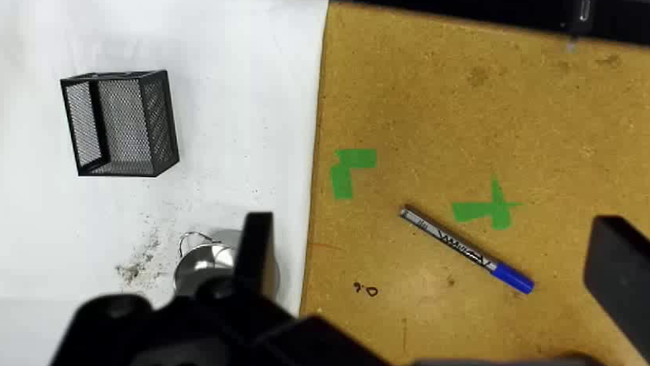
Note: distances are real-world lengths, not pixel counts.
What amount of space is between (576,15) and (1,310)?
0.830 meters

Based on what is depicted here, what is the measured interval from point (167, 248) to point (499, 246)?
405mm

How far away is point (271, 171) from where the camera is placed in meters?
0.673

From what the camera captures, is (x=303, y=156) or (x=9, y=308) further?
(x=9, y=308)

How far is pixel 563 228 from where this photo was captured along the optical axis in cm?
61.6

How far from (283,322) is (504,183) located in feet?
1.803

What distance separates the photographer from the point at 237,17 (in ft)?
2.037

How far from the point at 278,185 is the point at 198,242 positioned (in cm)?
13.4

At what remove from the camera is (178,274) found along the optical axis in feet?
2.363

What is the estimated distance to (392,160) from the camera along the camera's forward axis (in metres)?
0.633

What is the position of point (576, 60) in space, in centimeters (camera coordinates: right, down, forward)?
(24.4, -11.9, 55.9)

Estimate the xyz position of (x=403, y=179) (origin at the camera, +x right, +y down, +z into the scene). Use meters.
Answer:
(0.087, -0.005, 0.637)

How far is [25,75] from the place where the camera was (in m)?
0.701

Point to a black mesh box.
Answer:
(125, 126)

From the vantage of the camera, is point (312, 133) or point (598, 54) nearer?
point (598, 54)

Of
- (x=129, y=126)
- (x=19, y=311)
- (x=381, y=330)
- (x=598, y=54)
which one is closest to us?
(x=598, y=54)

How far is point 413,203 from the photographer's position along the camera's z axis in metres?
0.643

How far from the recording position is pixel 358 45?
60.4 cm
